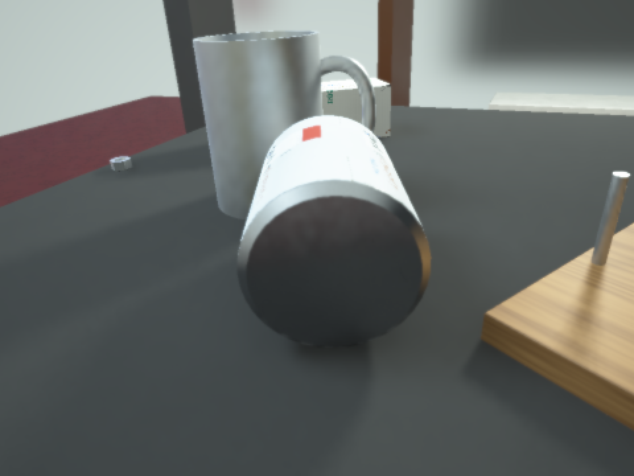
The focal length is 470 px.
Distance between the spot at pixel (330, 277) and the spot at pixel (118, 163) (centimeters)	31.8
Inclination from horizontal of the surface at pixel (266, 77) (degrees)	90
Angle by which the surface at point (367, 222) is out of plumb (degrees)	0
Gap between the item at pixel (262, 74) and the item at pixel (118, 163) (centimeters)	12.4
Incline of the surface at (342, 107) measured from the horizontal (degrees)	90
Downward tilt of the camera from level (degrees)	27
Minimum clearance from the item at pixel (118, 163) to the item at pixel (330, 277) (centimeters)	21.1
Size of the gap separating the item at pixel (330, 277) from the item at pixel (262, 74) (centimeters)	2.5
